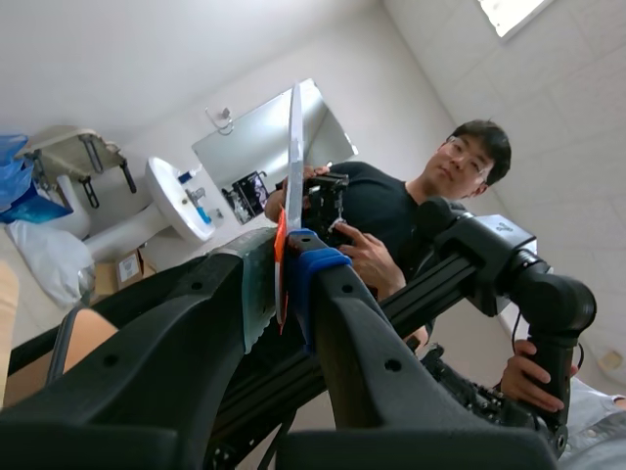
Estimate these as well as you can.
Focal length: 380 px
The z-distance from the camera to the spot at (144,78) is 1.82 m.
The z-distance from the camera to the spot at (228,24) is 1.77 m.
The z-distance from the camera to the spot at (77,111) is 1.77 m.
